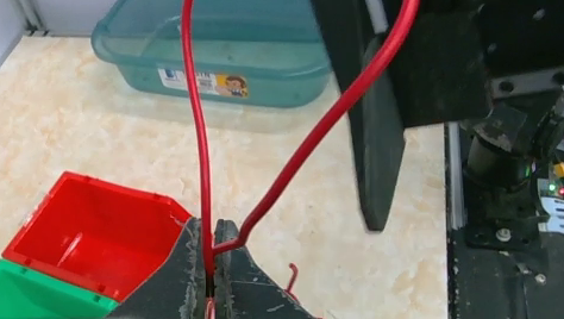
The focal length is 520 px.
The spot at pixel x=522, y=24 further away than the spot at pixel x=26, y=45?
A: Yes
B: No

B: No

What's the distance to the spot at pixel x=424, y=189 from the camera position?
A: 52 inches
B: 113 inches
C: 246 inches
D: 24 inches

D: 24 inches

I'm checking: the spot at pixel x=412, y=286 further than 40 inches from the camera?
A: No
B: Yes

A: No

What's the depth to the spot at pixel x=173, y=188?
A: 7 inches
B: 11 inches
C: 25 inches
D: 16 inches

C: 25 inches

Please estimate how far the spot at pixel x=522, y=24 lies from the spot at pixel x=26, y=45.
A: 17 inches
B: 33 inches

B: 33 inches

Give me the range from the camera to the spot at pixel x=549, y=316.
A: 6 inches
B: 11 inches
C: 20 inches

C: 20 inches

